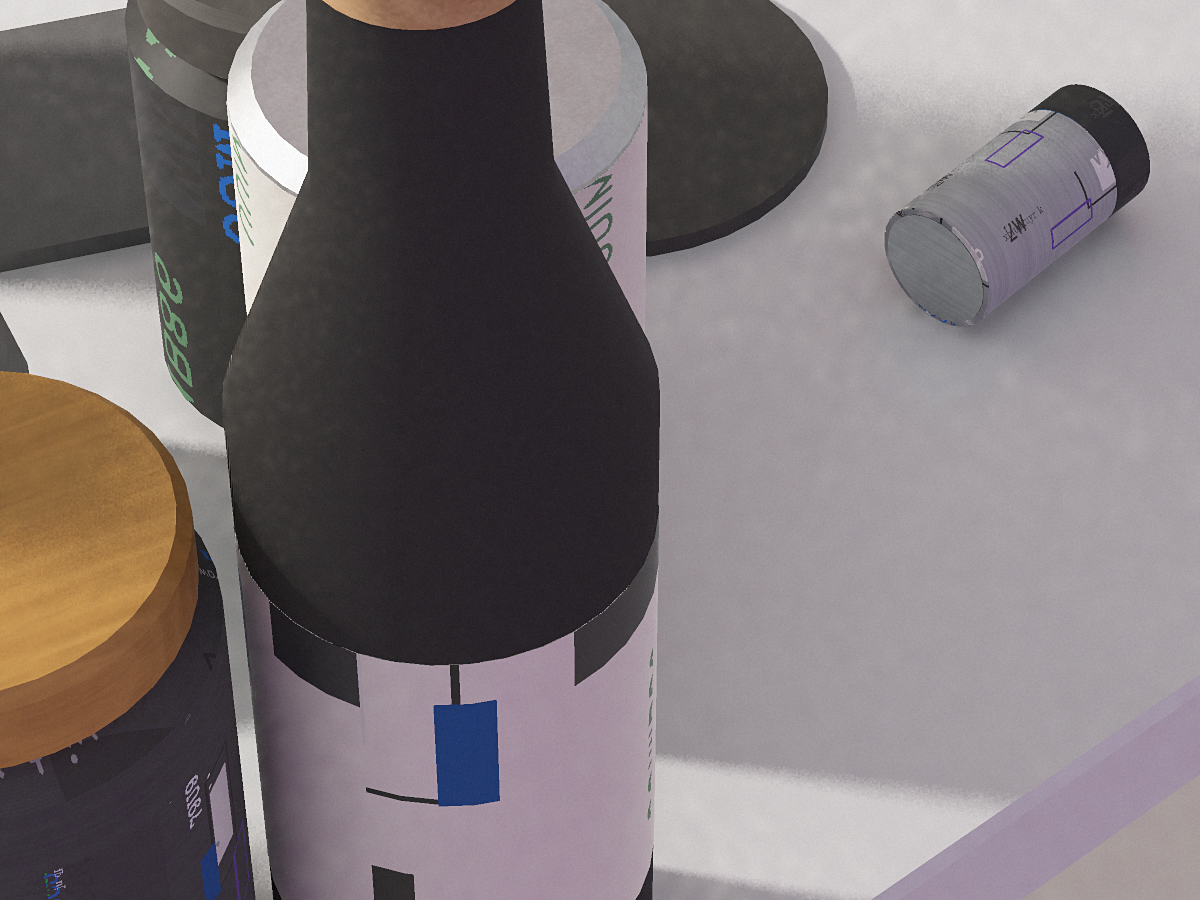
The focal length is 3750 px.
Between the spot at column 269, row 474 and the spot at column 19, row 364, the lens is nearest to the spot at column 269, row 474.
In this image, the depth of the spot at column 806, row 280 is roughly seventy-three centimetres.
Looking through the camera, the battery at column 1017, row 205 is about seventy-one centimetres away.
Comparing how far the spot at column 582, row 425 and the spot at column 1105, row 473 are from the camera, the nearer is the spot at column 582, row 425.
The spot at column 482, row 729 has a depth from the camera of fifty-two centimetres.
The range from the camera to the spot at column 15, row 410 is fifty-two centimetres.
